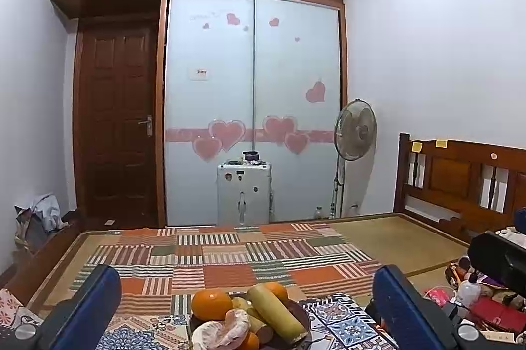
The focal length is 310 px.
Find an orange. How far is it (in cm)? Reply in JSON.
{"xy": [210, 305], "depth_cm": 44.7}
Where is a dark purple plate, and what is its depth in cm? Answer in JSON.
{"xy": [276, 347], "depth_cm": 40.6}
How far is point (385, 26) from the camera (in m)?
1.83
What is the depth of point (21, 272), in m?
0.71
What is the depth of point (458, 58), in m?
1.25
